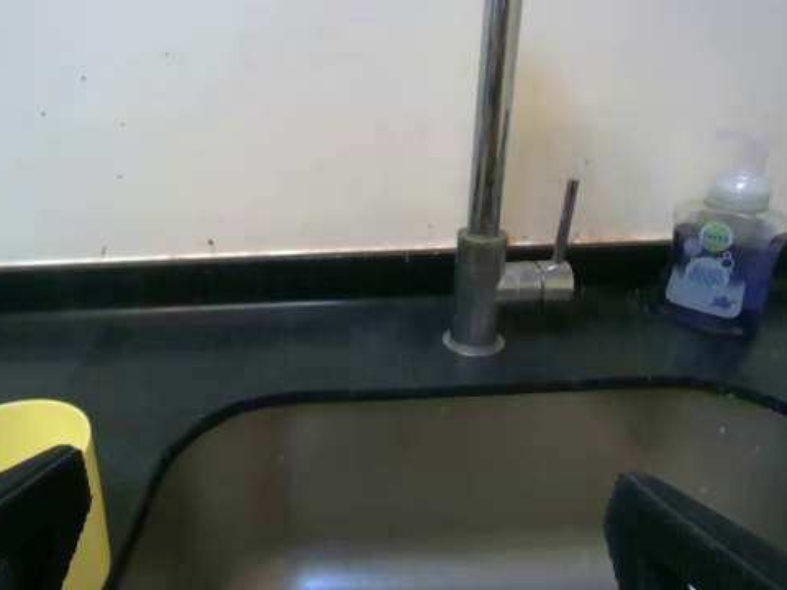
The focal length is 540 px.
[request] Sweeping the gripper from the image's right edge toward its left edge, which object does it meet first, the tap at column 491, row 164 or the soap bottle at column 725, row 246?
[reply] the soap bottle
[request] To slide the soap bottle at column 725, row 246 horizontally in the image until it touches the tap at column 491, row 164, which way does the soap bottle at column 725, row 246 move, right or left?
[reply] left
